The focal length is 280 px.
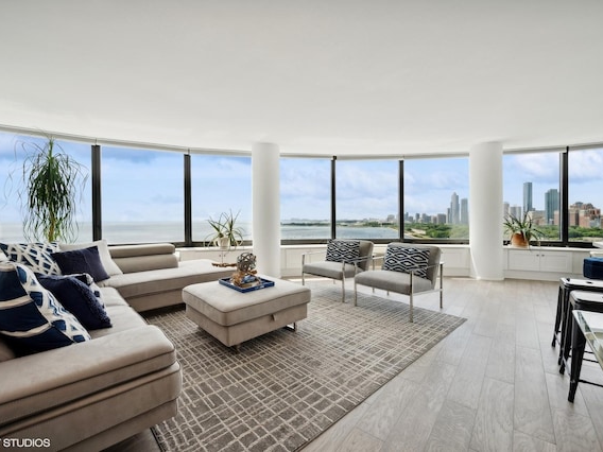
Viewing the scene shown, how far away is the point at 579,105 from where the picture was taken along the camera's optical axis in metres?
3.31

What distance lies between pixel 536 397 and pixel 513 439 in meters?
0.55

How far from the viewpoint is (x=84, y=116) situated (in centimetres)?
360

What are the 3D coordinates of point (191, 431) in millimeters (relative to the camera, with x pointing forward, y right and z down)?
(1582, -618, 1154)

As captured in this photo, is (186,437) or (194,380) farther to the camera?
(194,380)

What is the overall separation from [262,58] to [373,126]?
223 cm

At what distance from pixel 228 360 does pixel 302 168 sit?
460 centimetres

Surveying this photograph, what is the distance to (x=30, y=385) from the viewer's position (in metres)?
1.11

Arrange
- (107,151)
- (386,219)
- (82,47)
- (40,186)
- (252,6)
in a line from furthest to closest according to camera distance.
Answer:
(386,219)
(107,151)
(40,186)
(82,47)
(252,6)

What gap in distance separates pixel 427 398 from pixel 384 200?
16.1 ft

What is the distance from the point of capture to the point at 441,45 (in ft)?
7.05

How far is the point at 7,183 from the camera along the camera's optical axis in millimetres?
4125

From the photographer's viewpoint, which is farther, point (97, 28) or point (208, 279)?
point (208, 279)

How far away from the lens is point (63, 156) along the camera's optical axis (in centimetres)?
360

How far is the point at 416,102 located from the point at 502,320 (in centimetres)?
271

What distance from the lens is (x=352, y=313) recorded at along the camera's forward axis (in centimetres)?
346

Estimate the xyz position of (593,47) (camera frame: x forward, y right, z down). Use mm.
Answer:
(2167, 2263, -1384)

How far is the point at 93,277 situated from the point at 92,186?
2484mm

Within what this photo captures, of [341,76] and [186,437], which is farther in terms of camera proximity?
[341,76]

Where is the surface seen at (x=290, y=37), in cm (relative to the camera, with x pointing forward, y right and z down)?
(207, -8, -139)

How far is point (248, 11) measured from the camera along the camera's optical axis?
5.93ft

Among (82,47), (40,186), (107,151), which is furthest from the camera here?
(107,151)

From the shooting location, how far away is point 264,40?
2116mm
